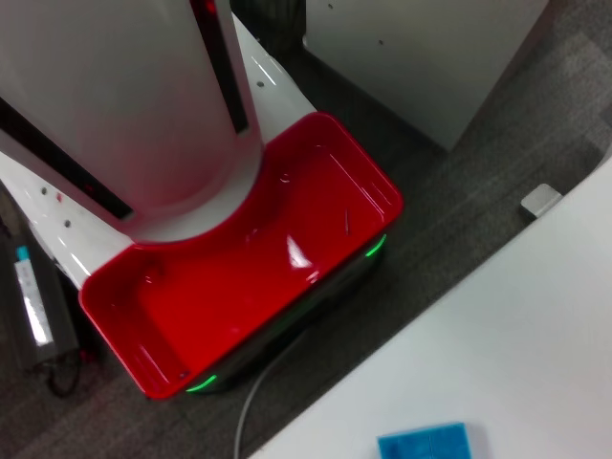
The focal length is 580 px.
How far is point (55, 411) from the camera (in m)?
0.907
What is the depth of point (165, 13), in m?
0.393
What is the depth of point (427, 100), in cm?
89.9
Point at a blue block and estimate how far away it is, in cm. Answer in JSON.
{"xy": [426, 443], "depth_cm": 20.7}
